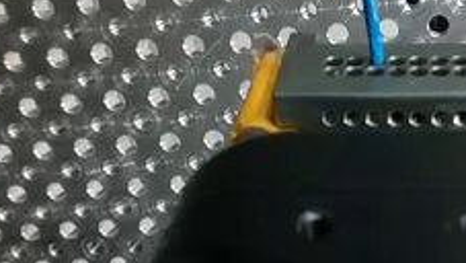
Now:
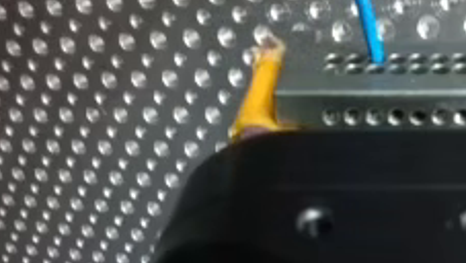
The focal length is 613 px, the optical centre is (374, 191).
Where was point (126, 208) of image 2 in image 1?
out of view
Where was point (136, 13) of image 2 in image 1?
out of view
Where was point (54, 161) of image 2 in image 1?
out of view
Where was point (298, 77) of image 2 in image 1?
moved
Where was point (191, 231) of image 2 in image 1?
on the gripper
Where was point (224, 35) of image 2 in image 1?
out of view
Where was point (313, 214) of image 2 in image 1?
moved
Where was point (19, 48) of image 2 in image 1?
out of view
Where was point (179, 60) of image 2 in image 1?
out of view
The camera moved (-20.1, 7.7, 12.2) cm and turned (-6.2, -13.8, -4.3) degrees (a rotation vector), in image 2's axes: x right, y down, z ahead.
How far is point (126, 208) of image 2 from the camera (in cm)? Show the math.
Match in image 1: out of view, so can't triangulate
Depth ≈ 38.1 cm
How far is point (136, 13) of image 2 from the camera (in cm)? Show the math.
Match in image 1: out of view, so can't triangulate
Depth ≈ 30.8 cm
